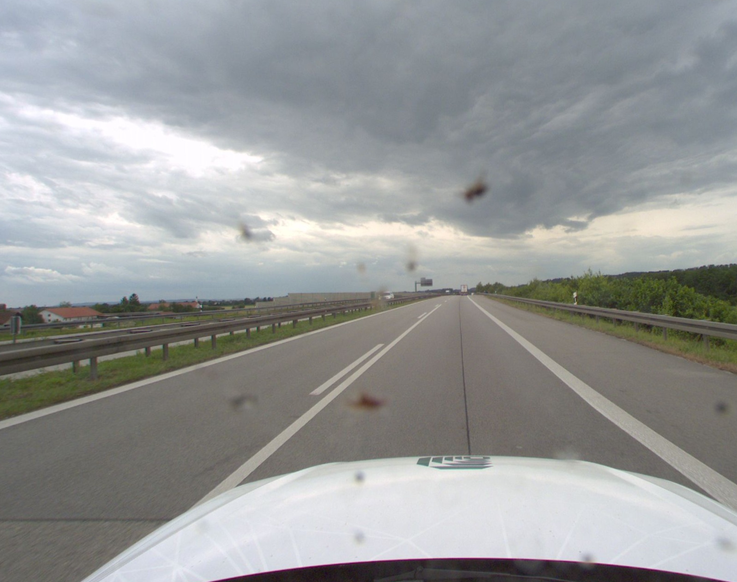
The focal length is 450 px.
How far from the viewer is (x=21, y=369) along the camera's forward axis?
7.35 metres

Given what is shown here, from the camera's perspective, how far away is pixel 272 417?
577 cm

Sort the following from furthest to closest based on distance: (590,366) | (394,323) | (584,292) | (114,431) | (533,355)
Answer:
(584,292) > (394,323) > (533,355) > (590,366) > (114,431)

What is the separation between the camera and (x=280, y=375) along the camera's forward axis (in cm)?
862

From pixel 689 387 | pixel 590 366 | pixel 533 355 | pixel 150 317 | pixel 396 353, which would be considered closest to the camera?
pixel 689 387

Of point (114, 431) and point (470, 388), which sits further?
point (470, 388)

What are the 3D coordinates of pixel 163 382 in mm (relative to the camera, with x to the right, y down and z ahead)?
(-3427, 1564, 8540)

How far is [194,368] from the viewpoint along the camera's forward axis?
9864mm

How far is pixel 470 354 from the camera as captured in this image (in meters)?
10.1

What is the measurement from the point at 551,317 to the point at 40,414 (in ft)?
66.1

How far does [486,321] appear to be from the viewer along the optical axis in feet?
67.2

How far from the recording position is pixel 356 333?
1645 centimetres

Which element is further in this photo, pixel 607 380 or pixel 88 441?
pixel 607 380

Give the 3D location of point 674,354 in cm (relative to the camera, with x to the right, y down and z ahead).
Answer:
(671, 140, 882)

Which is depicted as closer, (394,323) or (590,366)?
(590,366)

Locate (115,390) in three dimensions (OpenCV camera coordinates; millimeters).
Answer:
(-3873, 1562, 7923)

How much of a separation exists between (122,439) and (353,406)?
2489 mm

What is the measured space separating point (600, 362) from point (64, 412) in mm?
8804

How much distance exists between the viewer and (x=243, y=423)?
5618mm

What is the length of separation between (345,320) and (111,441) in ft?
61.0

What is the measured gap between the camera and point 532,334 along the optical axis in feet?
46.9

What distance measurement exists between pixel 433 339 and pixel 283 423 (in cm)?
864

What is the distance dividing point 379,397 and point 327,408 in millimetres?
859
